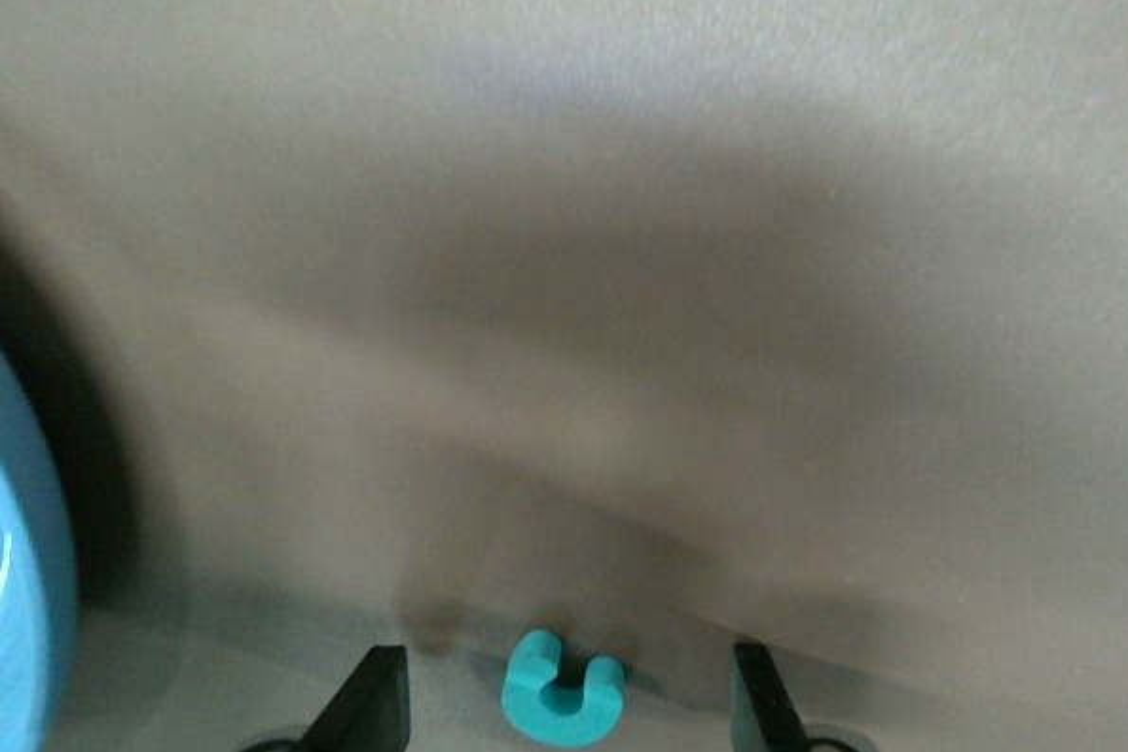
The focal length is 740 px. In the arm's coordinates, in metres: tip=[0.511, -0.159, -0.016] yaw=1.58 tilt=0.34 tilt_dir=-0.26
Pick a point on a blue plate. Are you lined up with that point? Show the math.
Blue plate: at (35, 537)
Going straight down, the gripper lands at: (566, 676)
Error right in the picture ≈ -0.081 m
Error up in the picture ≈ 0.056 m
Picture right, in the arm's axes = (cos(yaw), sin(yaw)) = (cos(1.58), sin(1.58)) = (-0.009, 1.000)
Picture up, in the arm's axes = (-sin(yaw), cos(yaw)) = (-1.000, -0.009)
Move = error right × picture right + error up × picture up = -0.081 × (-0.009, 1.000) + 0.056 × (-1.000, -0.009) = (-0.055, -0.082) m
Target = tip + move = (0.511, -0.159) + (-0.055, -0.082) = (0.456, -0.241) m
Length of the move = √((-0.055)² + (-0.082)²) = 0.099 m
Lined up (within 0.02 m)? 0.099 ≥ 0.02, so no
